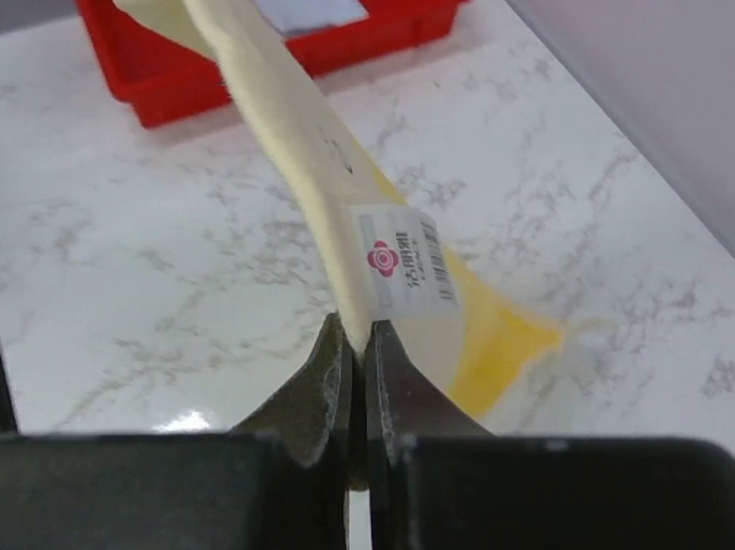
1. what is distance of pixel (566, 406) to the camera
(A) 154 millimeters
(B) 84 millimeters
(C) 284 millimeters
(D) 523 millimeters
D
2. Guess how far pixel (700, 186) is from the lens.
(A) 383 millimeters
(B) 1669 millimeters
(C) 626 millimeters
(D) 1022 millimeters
C
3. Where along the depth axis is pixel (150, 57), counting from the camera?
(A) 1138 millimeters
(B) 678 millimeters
B
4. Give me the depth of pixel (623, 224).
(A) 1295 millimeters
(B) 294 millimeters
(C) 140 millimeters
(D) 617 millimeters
D
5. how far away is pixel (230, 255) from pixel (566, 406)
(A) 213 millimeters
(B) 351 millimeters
B
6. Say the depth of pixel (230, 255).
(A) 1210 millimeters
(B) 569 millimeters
B
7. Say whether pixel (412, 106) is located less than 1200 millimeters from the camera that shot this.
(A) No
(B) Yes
B
